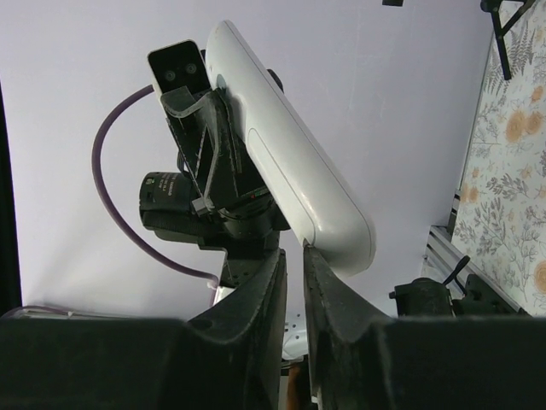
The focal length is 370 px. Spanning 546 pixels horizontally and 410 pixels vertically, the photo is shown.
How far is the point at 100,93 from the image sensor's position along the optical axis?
29.81 inches

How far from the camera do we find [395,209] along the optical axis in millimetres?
781

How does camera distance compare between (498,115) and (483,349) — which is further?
(498,115)

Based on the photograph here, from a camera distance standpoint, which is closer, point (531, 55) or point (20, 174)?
point (531, 55)

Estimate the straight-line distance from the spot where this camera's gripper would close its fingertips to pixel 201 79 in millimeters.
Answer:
215

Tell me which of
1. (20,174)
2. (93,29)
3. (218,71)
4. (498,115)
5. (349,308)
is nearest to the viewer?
(349,308)

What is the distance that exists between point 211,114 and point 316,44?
590 mm

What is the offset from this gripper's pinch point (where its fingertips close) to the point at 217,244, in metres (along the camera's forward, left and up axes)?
(0.215, 0.062, -0.019)

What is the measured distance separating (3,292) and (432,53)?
8.263 ft

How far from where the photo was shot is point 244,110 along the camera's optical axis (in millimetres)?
171

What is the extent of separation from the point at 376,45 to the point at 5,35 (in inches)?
28.08

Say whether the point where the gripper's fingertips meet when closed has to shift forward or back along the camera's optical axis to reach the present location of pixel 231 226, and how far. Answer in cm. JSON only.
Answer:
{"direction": "forward", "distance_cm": 19.2}

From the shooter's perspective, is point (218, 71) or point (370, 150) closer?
point (218, 71)

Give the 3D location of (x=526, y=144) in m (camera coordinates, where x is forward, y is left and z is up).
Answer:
(0.477, -0.345, 0.082)

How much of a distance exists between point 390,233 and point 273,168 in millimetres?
691

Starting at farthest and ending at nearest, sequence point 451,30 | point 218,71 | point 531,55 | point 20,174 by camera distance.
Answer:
1. point 20,174
2. point 451,30
3. point 531,55
4. point 218,71

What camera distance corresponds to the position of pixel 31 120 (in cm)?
78.5

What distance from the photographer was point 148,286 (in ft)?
2.86

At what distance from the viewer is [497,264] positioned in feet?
1.71

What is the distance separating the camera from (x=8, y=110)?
2.572 feet

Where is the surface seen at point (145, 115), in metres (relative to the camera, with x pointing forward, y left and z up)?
(0.763, 0.256, 0.180)

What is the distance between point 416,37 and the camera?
2.253ft

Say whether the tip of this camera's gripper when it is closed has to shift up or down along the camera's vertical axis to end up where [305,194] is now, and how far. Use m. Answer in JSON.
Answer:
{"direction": "up", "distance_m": 0.024}

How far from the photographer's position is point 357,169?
76.2 centimetres

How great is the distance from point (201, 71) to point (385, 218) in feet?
1.91

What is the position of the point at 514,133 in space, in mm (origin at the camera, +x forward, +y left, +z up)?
(509, -350, 103)

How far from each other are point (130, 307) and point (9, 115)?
48.0 cm
